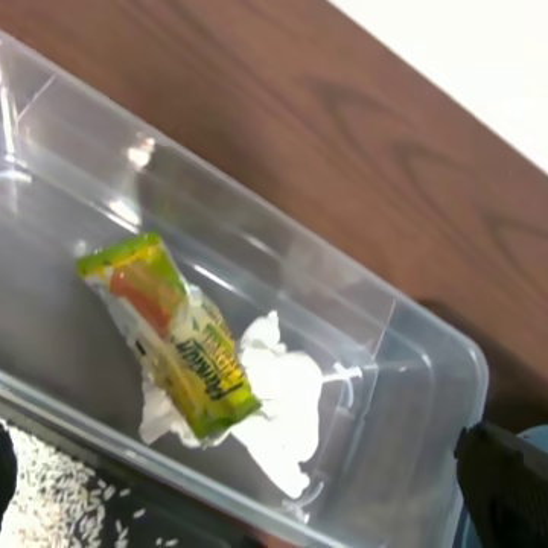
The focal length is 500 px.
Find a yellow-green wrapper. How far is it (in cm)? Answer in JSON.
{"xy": [174, 349], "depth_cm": 28.2}
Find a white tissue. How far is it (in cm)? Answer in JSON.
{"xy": [277, 414], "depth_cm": 30.1}
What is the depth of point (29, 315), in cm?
29.3
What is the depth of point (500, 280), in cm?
45.0
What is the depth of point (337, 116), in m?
0.430
